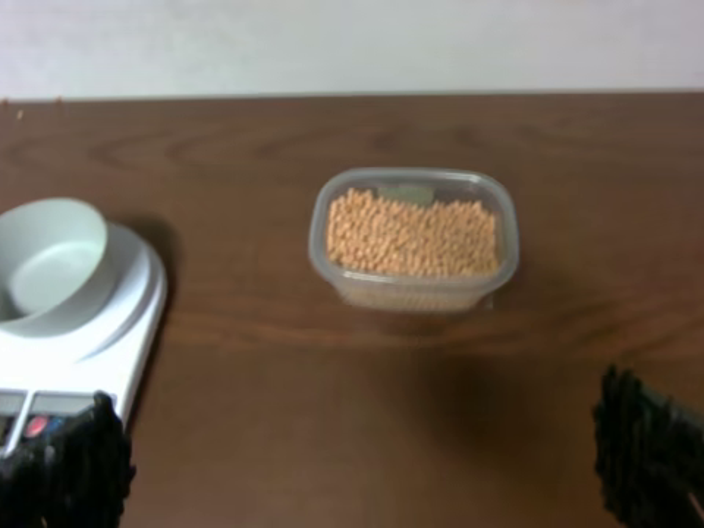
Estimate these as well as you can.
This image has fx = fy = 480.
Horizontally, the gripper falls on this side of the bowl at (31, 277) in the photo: right
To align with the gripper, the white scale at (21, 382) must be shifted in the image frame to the right.
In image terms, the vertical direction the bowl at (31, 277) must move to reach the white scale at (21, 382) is down.
